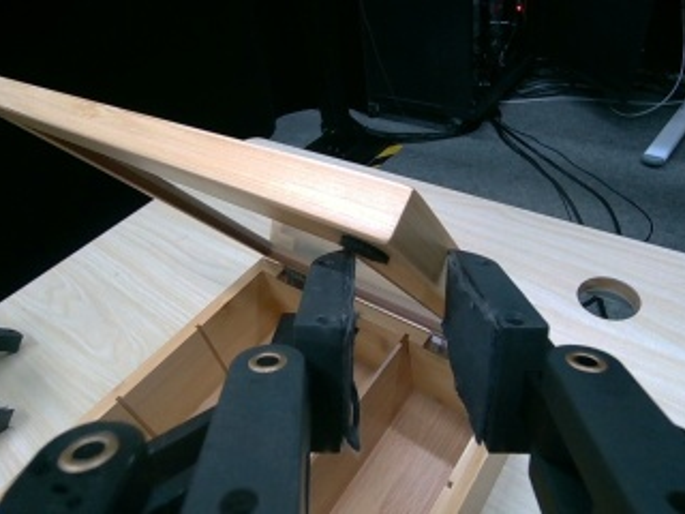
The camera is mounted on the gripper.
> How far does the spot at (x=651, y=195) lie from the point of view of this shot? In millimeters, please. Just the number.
1315
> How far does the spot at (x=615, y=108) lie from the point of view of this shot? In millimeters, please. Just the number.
1690
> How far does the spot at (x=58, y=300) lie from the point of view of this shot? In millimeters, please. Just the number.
523
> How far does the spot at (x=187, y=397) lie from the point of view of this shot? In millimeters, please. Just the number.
362
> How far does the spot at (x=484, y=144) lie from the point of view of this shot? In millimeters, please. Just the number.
1665
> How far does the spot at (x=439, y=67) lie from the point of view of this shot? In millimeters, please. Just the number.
1665
